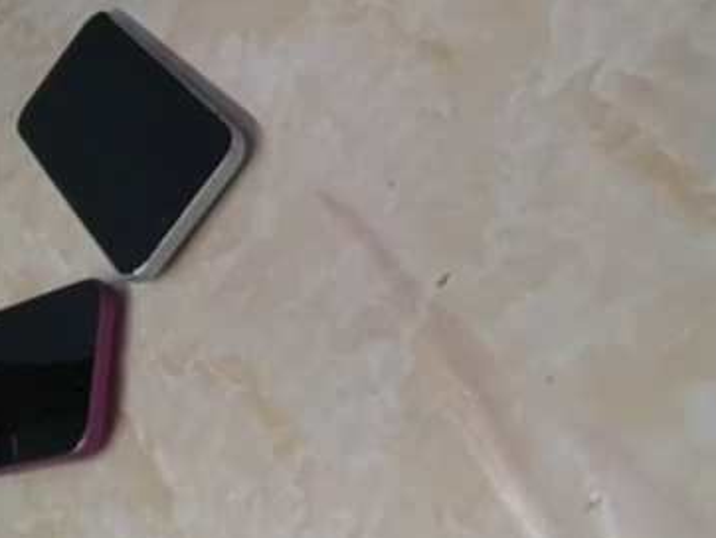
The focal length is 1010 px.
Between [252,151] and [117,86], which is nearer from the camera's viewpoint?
[252,151]

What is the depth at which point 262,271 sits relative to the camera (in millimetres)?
348

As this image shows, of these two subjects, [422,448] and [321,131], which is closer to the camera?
[422,448]

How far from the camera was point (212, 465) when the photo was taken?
33.2cm

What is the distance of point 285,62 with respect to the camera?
37.8 centimetres

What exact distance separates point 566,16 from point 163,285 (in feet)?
0.578

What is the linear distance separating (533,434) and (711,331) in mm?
55

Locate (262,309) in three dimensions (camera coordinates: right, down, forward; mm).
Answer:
(-33, 14, 342)

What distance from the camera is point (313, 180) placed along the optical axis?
34.9 cm

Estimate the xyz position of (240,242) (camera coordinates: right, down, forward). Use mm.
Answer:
(-42, -10, 360)

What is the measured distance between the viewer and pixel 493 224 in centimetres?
30.0

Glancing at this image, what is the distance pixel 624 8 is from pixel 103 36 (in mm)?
245

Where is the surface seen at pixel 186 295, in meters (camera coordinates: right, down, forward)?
(-0.062, 0.010, 0.366)

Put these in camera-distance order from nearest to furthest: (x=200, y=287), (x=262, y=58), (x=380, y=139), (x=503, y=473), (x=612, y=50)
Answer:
(x=503, y=473), (x=612, y=50), (x=380, y=139), (x=200, y=287), (x=262, y=58)

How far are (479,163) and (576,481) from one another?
105mm

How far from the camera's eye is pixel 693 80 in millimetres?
278

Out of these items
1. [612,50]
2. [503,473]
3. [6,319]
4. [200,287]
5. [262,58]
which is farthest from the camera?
[6,319]

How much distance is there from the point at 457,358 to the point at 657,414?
0.208 ft

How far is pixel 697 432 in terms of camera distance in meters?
0.245

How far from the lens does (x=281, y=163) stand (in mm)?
361

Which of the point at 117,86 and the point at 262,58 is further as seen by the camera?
the point at 117,86

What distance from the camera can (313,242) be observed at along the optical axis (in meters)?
0.339
